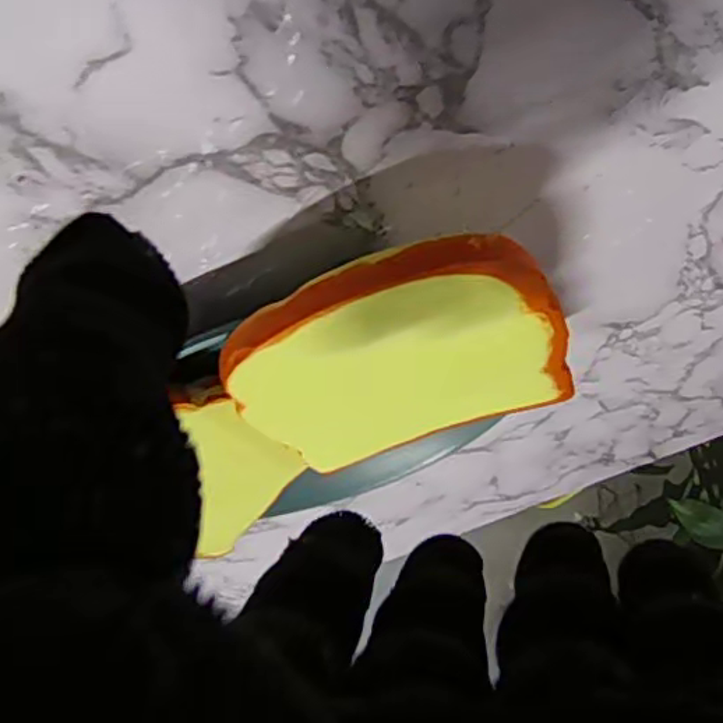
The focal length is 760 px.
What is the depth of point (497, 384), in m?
0.271
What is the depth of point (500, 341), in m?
0.236
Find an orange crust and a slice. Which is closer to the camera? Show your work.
Orange crust: at (487, 254), depth ≈ 19.9 cm
Slice: at (406, 349), depth ≈ 22.7 cm
Depths: 19.9 < 22.7
Closer: orange crust
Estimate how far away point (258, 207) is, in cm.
20.7
